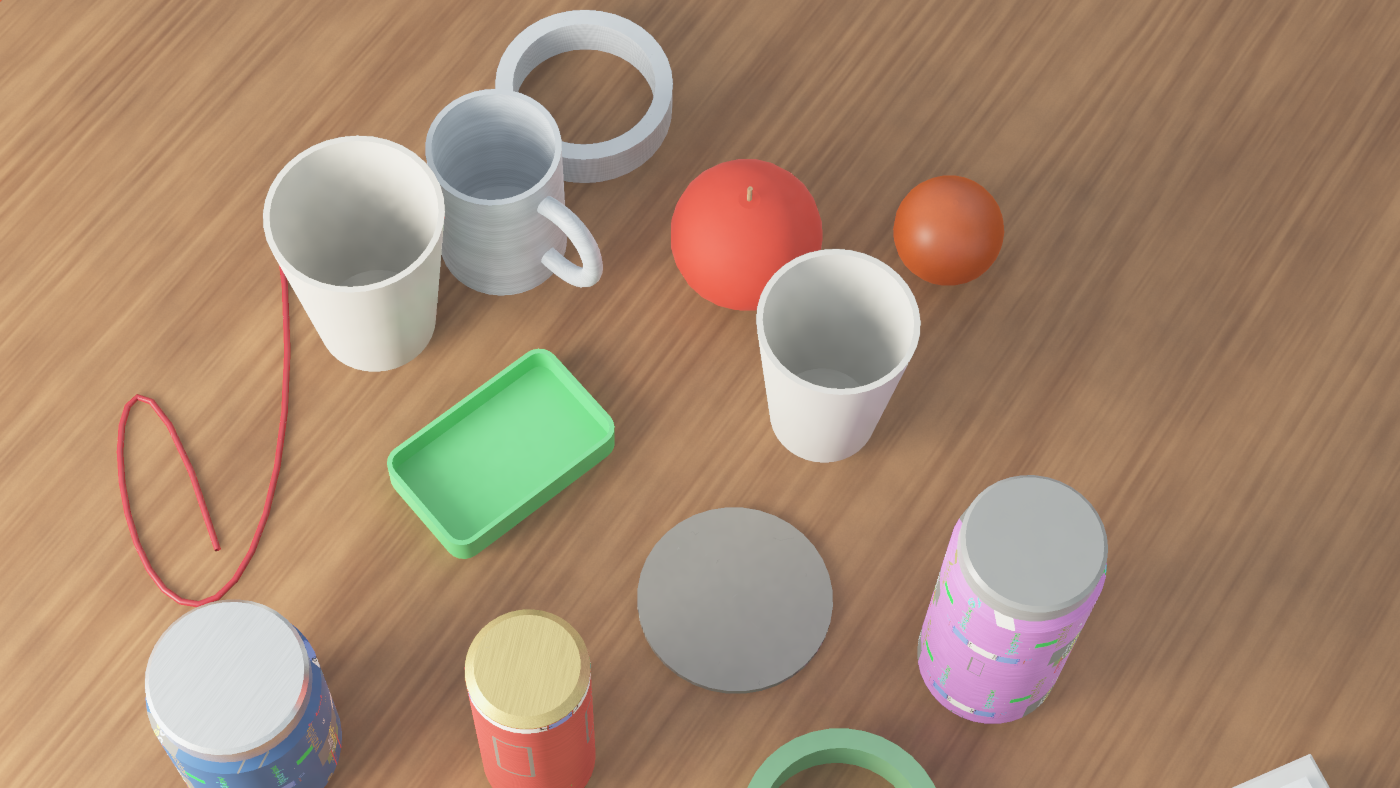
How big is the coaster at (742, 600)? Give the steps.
Real size: about 9.5 cm
Edge pixels: (637, 600), (832, 600)
Size in the image = 832 - 637 = 195 px
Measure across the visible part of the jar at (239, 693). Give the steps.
Real size: about 7.8 cm
Edge pixels: (146, 693), (329, 693)
Size in the image = 329 - 146 = 183 px
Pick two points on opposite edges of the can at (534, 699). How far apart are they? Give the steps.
Real size: about 5.1 cm
Edge pixels: (470, 703), (591, 696)
Size in the image = sqrt((591 - 470)^2 + (703 - 696)^2) = 121 px
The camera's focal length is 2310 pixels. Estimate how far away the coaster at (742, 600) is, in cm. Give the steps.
Depth = focal length * real size / size in the image = 2310 * 9.5 / 195 = 112.5 cm
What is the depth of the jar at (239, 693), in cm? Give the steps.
Depth = focal length * real size / size in the image = 2310 * 7.8 / 183 = 98.5 cm
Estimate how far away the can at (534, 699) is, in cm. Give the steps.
Depth = focal length * real size / size in the image = 2310 * 5.1 / 121 = 97.4 cm
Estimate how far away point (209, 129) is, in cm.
124.0
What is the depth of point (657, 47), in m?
1.24
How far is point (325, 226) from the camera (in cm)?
115.5
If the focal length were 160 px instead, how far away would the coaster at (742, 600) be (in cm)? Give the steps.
Depth = focal length * real size / size in the image = 160 * 9.5 / 195 = 7.8 cm
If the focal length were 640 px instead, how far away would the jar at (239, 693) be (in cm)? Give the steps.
Depth = focal length * real size / size in the image = 640 * 7.8 / 183 = 27.3 cm
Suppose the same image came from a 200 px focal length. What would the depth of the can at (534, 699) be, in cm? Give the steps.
Depth = focal length * real size / size in the image = 200 * 5.1 / 121 = 8.4 cm
